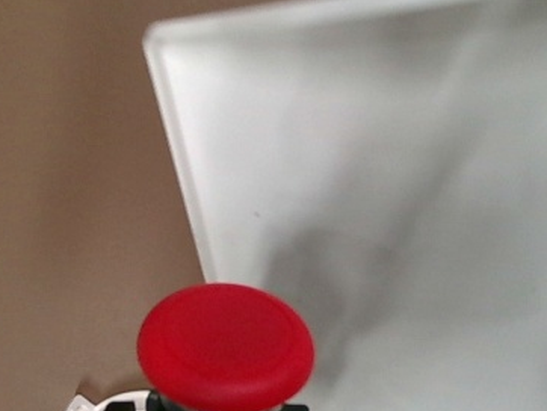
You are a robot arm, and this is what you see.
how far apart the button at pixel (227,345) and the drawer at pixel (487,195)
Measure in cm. roughly 13.1 centimeters
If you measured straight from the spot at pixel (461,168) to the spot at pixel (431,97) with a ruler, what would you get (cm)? roughly 2.9 centimeters
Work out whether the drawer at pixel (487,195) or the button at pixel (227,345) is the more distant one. the drawer
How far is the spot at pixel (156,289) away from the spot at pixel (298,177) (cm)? roughly 21.3 centimeters
